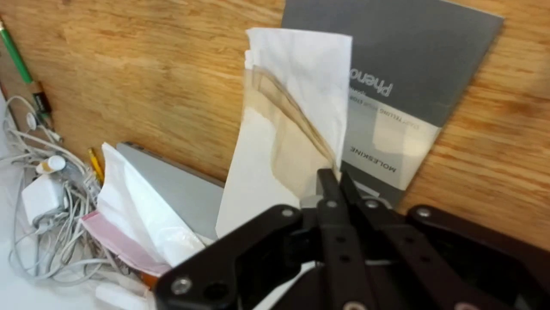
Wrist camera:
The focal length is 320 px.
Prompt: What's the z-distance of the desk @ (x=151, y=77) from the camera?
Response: 335 mm

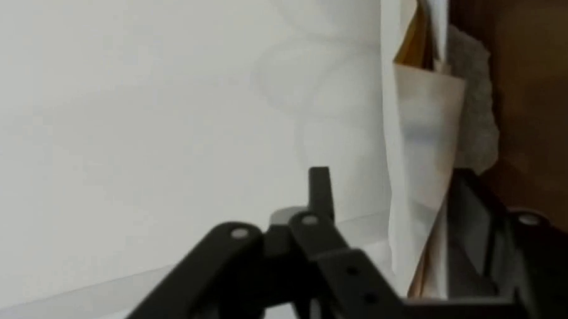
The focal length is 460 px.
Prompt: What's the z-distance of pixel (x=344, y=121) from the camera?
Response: 374 mm

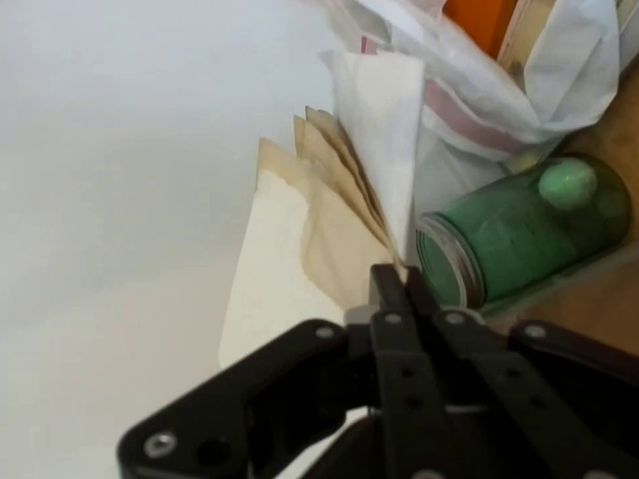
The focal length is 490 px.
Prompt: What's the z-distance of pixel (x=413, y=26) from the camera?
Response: 446 mm

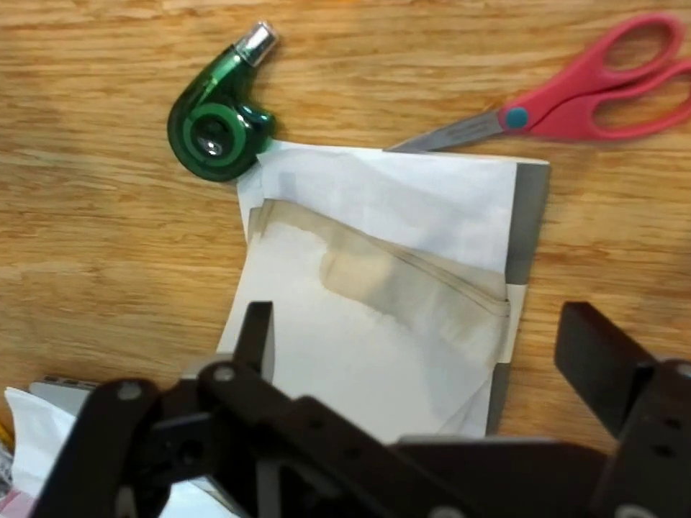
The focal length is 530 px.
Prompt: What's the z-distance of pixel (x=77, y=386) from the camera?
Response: 409 mm

